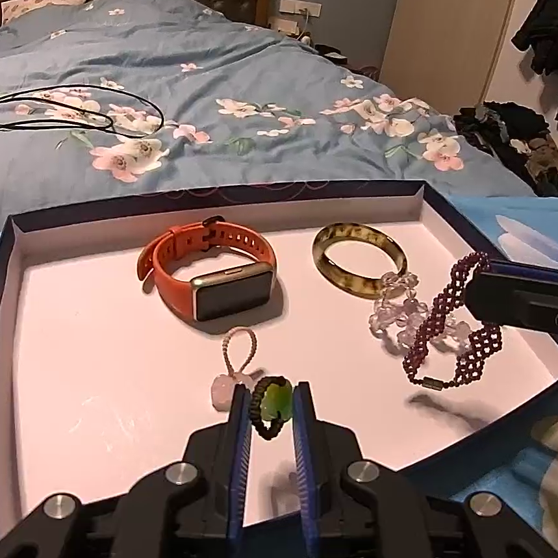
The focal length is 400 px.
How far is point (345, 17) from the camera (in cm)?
200.1
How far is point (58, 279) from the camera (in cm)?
20.3
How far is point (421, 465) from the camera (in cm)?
12.8
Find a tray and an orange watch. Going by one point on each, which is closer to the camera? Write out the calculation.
Tray: pixel (91, 384), depth ~ 16.2 cm
Orange watch: pixel (240, 288), depth ~ 19.3 cm
Comparison: 16.2 < 19.3
Closer to the camera: tray
